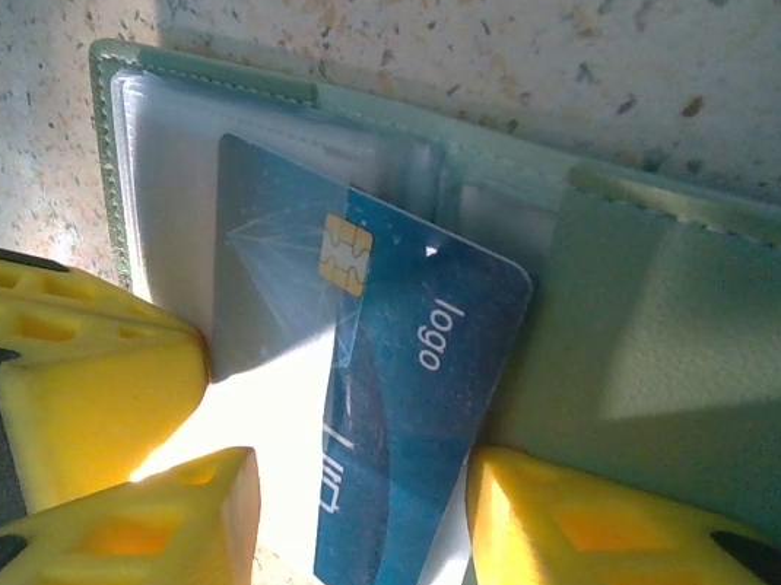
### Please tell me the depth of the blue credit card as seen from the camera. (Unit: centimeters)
7.8

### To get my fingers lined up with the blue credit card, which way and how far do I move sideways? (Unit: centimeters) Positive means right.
+0.8

